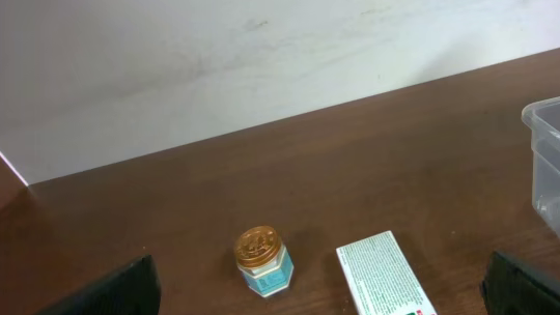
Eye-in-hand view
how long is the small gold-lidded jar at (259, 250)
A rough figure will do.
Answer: The estimate for the length of the small gold-lidded jar at (259, 250) is 2 inches.
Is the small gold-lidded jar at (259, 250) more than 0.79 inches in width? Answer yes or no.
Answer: Yes
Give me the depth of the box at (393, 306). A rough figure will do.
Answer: The camera sees the box at (393, 306) at a depth of 9 inches.
